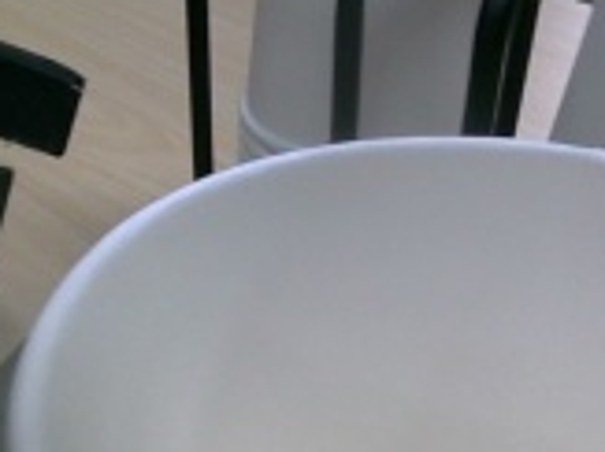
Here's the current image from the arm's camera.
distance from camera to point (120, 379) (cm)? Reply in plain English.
Close to 7.5 centimetres.
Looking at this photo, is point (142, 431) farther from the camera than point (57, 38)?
No.
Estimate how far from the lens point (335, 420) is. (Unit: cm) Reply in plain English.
It's roughly 9.4 centimetres from the lens.
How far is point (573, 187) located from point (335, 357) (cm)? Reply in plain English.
~3.2 centimetres
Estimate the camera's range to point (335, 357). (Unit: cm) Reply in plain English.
Roughly 9.2 centimetres.
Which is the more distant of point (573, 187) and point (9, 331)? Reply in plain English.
It's point (9, 331).
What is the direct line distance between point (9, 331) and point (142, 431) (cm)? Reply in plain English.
I get 18.6 centimetres.
